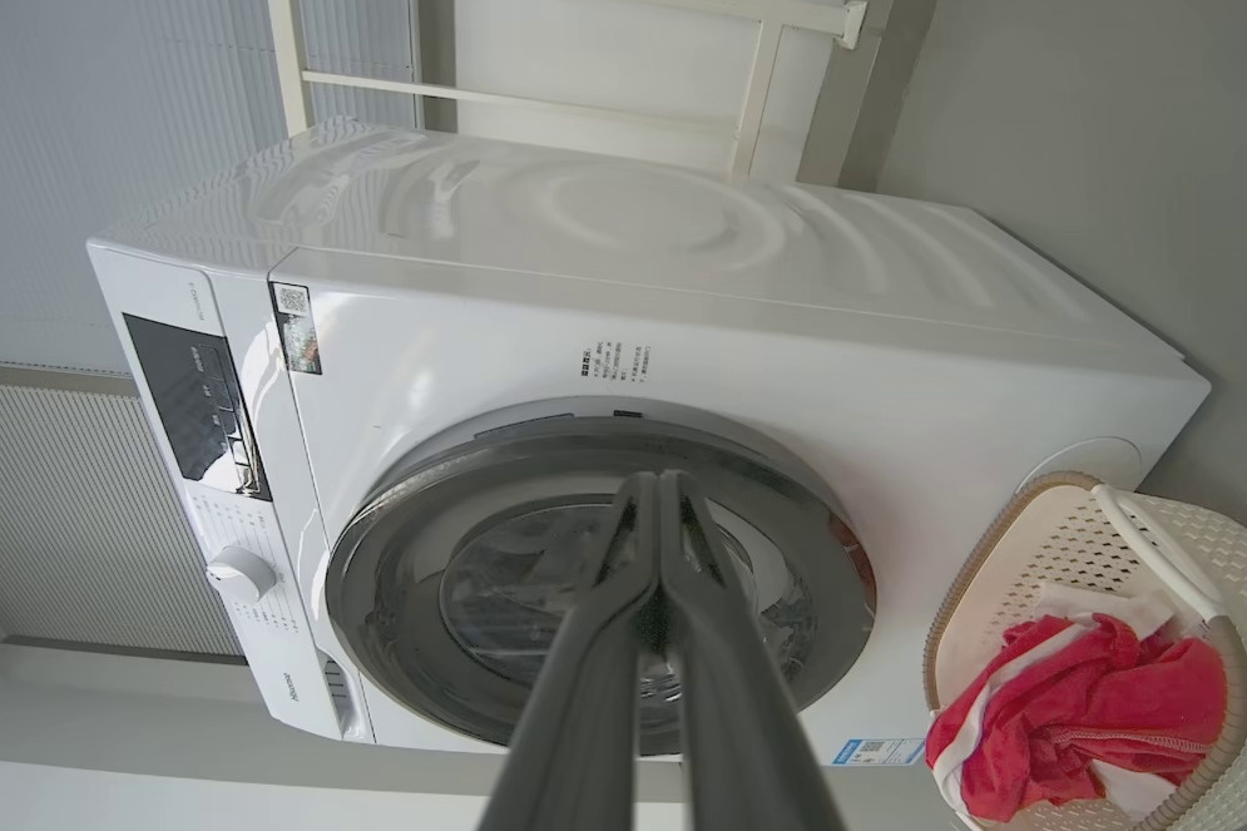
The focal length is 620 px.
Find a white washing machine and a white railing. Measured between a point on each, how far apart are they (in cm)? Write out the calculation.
White washing machine: at (454, 325), depth ≈ 42.0 cm
White railing: at (771, 8), depth ≈ 111.0 cm
Offset in the image plane ≈ 81.1 cm
Depth offset = 111.0 - 42.0 = 69.0 cm
Total distance = √(offset in the image plane² + depth offset²) = √(81.1² + 69.0²) = 106.5 cm
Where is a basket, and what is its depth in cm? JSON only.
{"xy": [1083, 534], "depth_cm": 51.3}
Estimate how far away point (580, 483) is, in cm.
45.9
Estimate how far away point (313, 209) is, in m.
0.500
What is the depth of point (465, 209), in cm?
54.9
